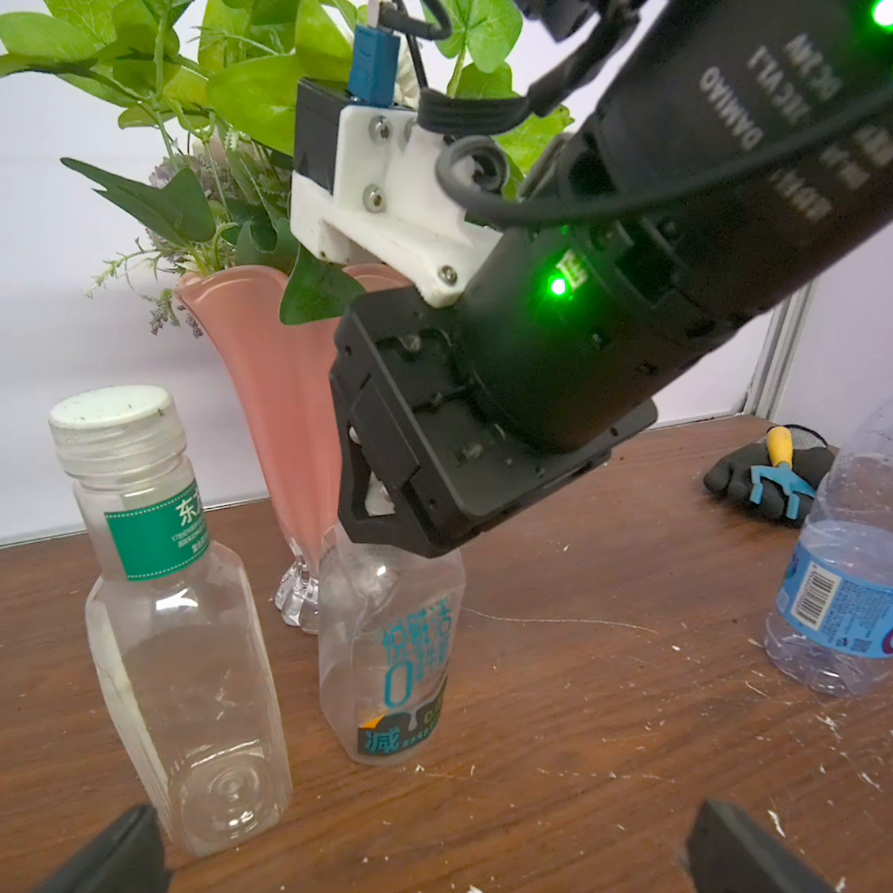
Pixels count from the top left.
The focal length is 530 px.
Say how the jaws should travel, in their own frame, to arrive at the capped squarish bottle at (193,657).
Left: 8.9 cm, then down: 5.4 cm, then forward: 10.3 cm
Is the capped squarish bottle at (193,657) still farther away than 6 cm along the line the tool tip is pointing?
Yep
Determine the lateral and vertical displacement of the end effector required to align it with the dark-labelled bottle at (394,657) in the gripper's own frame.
Left: 1.1 cm, then down: 9.2 cm
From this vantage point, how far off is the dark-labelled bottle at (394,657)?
26.7 cm
